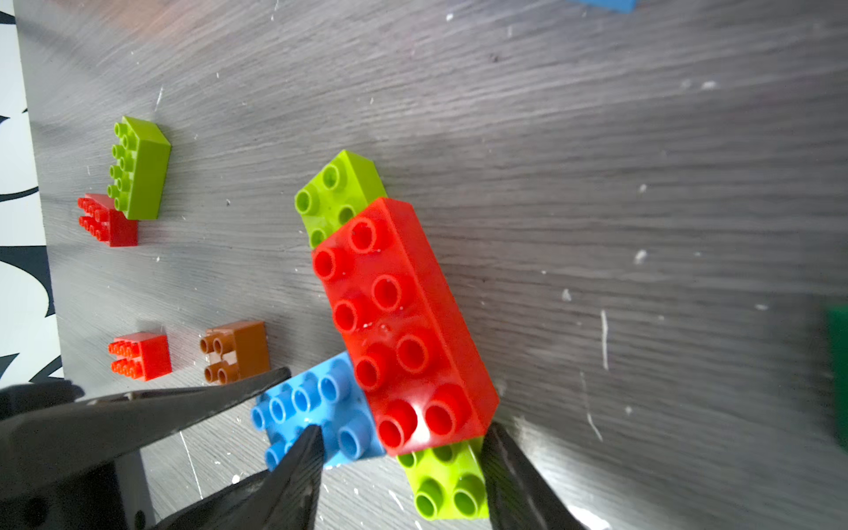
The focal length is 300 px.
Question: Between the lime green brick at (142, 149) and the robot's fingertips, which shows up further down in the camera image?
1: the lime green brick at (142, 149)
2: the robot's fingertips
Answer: 2

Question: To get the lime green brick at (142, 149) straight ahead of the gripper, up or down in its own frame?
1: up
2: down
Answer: 1

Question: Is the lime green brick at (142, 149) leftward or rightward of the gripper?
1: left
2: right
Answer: 1

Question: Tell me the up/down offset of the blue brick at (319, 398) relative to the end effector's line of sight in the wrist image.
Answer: 0.4 centimetres up

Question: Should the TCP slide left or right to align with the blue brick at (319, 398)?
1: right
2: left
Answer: 2

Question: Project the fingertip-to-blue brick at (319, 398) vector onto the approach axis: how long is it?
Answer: 1.0 centimetres

